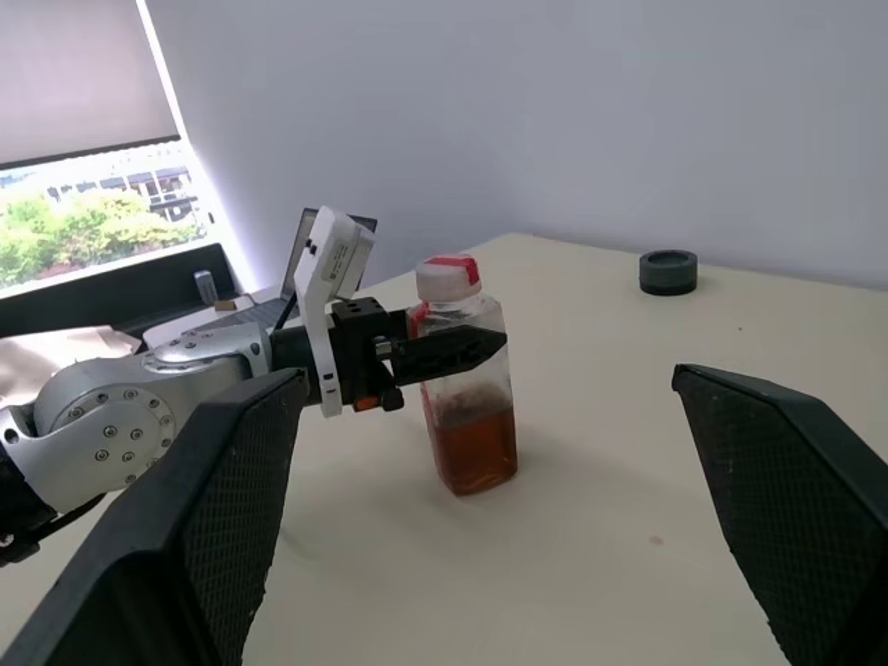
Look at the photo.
> Is the cap @ (448,278) too wide to be grasped by fingers that can open only to 7 cm? Answer yes or no.
No
> Up or down: where is the cap @ (448,278) in the image relative to the bottle?
Up
